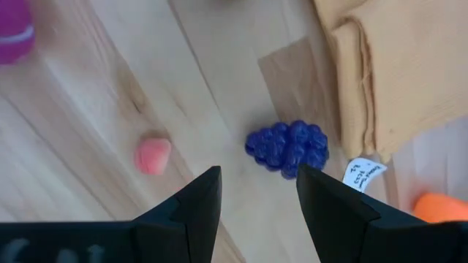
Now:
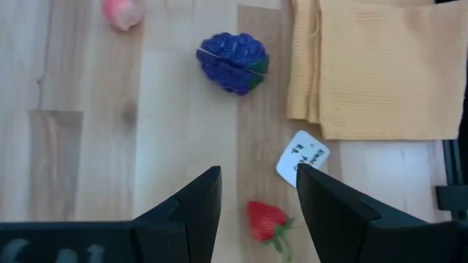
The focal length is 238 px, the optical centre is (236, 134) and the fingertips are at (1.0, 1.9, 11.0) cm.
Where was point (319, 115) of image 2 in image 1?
[375, 147]
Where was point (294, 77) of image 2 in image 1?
[346, 122]
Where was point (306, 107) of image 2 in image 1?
[362, 144]
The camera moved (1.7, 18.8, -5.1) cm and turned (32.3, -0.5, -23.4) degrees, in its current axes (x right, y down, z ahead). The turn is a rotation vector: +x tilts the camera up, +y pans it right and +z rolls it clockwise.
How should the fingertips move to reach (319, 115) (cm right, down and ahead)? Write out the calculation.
Match in image 1: (375, 147)
Lens distortion: small
Corrected for the turn = (375, 147) rotated by (-32.3, 0.5, 23.4) degrees = (367, 382)
Parallax in y = 382 - 115 = 267 px
Pixels from centre = 382 - 134 = 248 px
Depth = (focal length × move down - pixels from centre × move ahead) / parallax = (238 × 18.8 - 248 × (-5.1)) / 267 = (4474.4 - (-1264.8)) / 267 = 5739.2 / 267 = 21.5 cm
Right of the camera = (x - centre x) × depth / focal length = (319 - 236) × 21.5 / 238 = 7.5 cm
Down from the camera = (y - centre y) × depth / focal length = (115 - 134) × 21.5 / 238 = -1.7 cm
From the fingertips = (right, down, depth) - fingertips = (7.5, -1.7, 21.5) - (1.0, 1.9, 11.0) = (6.5, -3.6, 10.5) cm
Between the fingers? no
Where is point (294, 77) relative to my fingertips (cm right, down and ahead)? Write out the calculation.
Match in image 1: (346, 122)
Lens distortion: small
Corrected for the turn = (346, 122) rotated by (-32.3, 0.5, 23.4) degrees = (335, 324)
Parallax in y = 324 - 77 = 247 px
Pixels from centre = 324 - 134 = 190 px
Depth = (focal length × move down - pixels from centre × move ahead) / parallax = (238 × 18.8 - 190 × (-5.1)) / 247 = (4474.4 - (-969)) / 247 = 5443.4 / 247 = 22.0 cm
Right of the camera = (x - centre x) × depth / focal length = (294 - 236) × 22.0 / 238 = 5.4 cm
Down from the camera = (y - centre y) × depth / focal length = (77 - 134) × 22.0 / 238 = -5.3 cm
From the fingertips = (right, down, depth) - fingertips = (5.4, -5.3, 22.0) - (1.0, 1.9, 11.0) = (4.4, -7.2, 11.0) cm
Between the fingers? no
